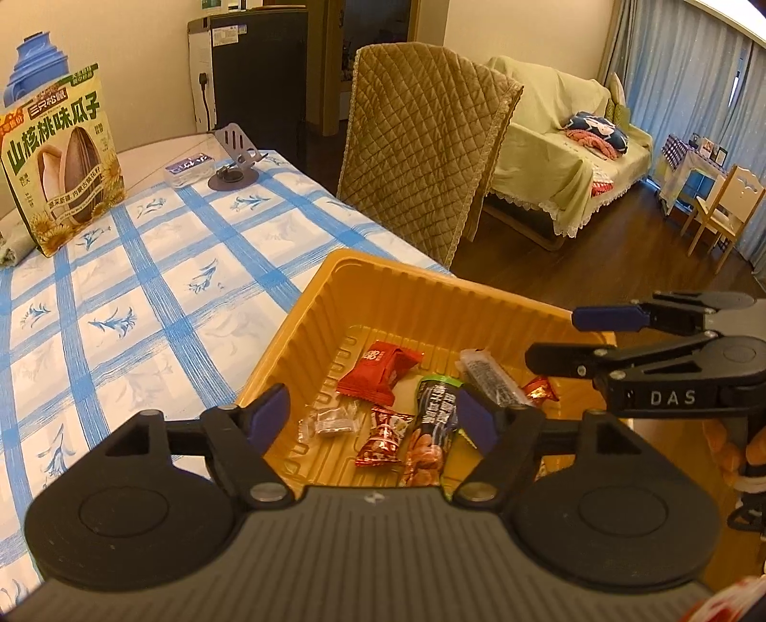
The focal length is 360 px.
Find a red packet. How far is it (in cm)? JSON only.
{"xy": [381, 371], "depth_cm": 27.6}
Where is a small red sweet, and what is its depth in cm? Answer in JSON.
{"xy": [386, 436], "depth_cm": 24.9}
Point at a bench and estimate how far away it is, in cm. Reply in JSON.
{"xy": [144, 287], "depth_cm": 35.2}
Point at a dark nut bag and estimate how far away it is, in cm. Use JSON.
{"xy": [433, 421], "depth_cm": 25.2}
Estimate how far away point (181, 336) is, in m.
0.313
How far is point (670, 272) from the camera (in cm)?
187.3
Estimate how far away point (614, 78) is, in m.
2.709
